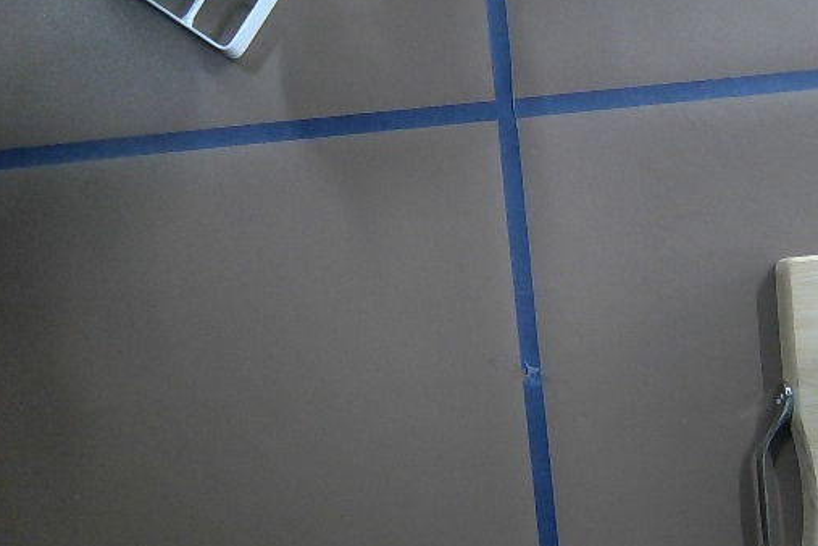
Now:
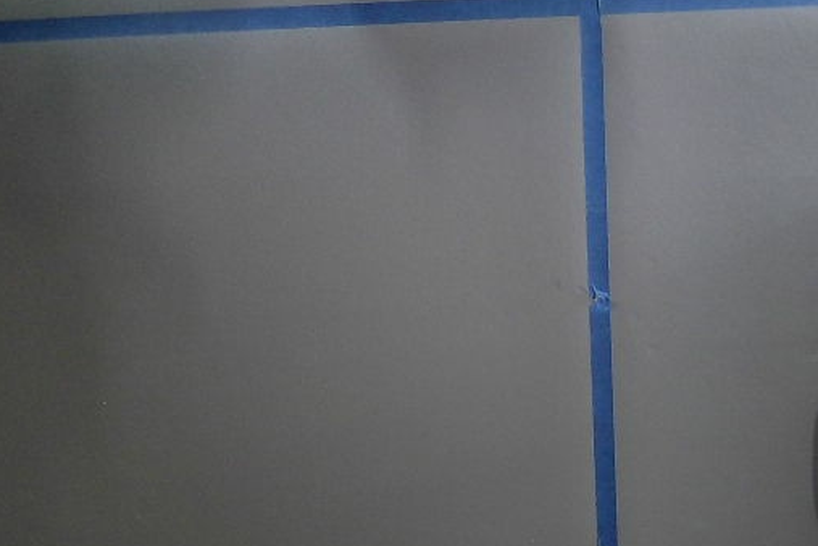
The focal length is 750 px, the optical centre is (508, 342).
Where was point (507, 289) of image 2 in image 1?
[446, 370]
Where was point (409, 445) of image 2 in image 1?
[363, 519]
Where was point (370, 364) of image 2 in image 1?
[323, 446]
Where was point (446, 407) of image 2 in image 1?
[395, 483]
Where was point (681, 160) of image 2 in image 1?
[598, 244]
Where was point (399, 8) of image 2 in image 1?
[334, 123]
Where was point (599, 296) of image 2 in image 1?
[531, 371]
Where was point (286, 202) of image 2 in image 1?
[239, 302]
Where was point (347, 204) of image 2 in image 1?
[295, 300]
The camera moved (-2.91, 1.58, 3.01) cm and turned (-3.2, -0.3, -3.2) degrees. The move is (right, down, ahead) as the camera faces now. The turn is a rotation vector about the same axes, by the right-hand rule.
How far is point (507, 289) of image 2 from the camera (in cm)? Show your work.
In image 1: (446, 370)
Lens distortion: small
With the camera's turn undone = (446, 370) rotated by (3.2, 0.3, 3.2) degrees = (450, 325)
Shift in x = 450 − 507 = -57 px
Pixels from centre = 450 − 508 = -58 px
Depth = (focal length × move right − pixels from centre × move ahead) ÷ shift = (750 × (-2.91) − (-58) × 3.01) ÷ (-57) = (-2182.5 − (-174.58)) ÷ (-57) = -2007.92 ÷ (-57) = 35.2 cm
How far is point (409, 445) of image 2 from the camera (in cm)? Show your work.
In image 1: (363, 519)
Lens distortion: small
With the camera's turn undone = (363, 519) rotated by (3.2, 0.3, 3.2) degrees = (360, 467)
Shift in x = 360 − 409 = -49 px
Pixels from centre = 360 − 508 = -148 px
Depth = (focal length × move right − pixels from centre × move ahead) ÷ shift = (750 × (-2.91) − (-148) × 3.01) ÷ (-49) = (-2182.5 − (-445.48)) ÷ (-49) = -1737.02 ÷ (-49) = 35.4 cm
